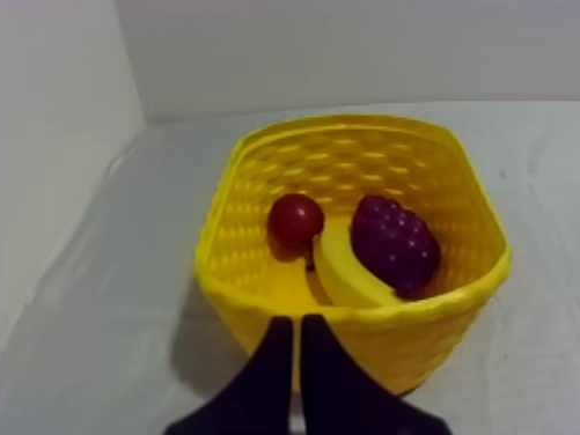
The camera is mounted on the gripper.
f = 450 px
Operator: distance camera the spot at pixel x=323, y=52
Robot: Roughly 65.4 centimetres.
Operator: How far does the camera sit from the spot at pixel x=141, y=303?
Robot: Looks like 40.6 centimetres.
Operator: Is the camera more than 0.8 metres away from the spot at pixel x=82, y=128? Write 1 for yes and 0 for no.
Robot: 0
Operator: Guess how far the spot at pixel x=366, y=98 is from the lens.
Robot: The spot at pixel x=366, y=98 sits about 68.2 centimetres away.
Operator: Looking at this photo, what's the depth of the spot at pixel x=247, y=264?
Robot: About 36.3 centimetres from the camera.
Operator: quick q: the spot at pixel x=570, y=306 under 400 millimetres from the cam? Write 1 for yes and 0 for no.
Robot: 1
